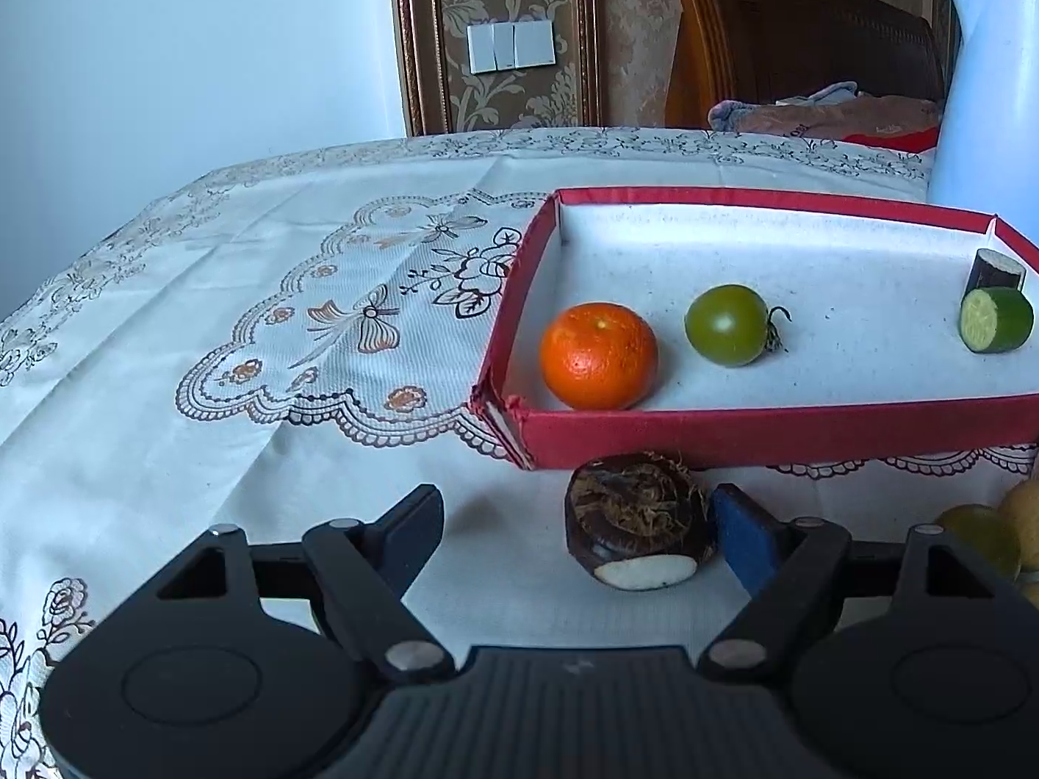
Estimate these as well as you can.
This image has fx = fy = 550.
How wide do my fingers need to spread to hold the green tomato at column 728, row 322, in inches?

~1.4 in.

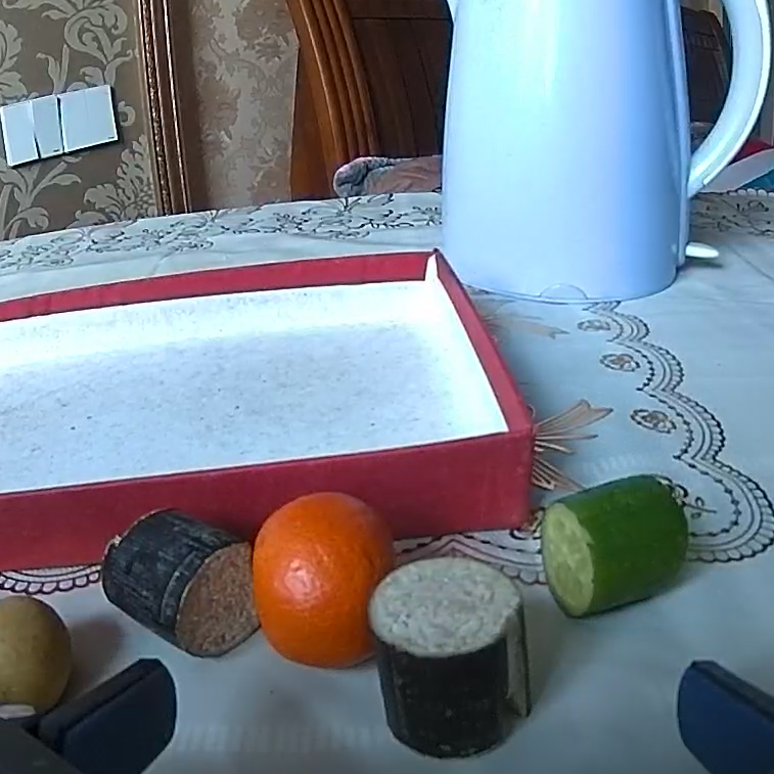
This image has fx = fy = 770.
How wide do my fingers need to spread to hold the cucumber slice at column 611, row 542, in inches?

~1.6 in.

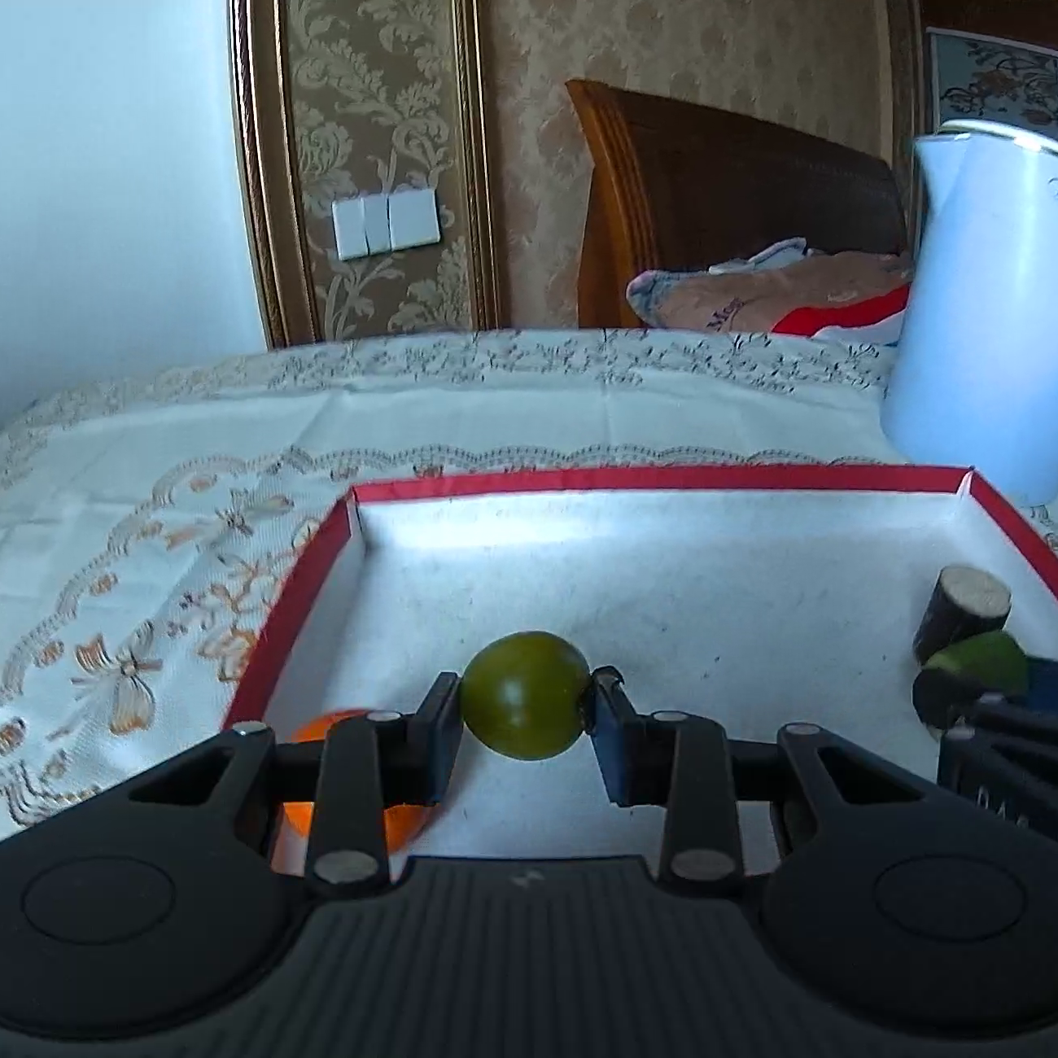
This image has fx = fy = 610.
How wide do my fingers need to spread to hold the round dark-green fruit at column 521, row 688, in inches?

~1.1 in.

